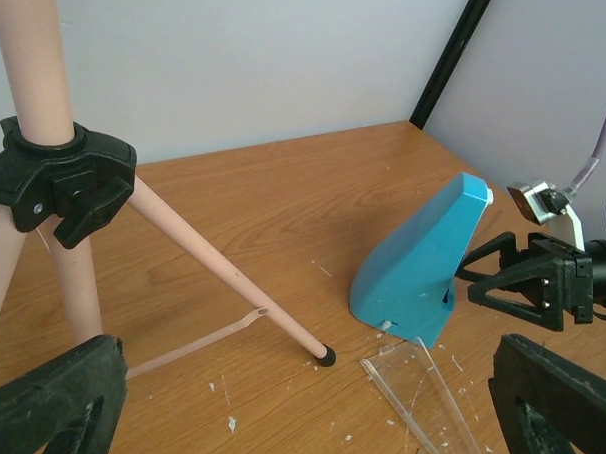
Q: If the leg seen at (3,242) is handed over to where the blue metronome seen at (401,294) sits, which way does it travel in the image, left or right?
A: right
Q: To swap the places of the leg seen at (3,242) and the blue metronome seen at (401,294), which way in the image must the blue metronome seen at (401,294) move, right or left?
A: left
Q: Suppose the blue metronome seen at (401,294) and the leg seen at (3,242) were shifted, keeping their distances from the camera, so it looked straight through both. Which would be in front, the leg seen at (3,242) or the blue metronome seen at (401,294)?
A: the leg
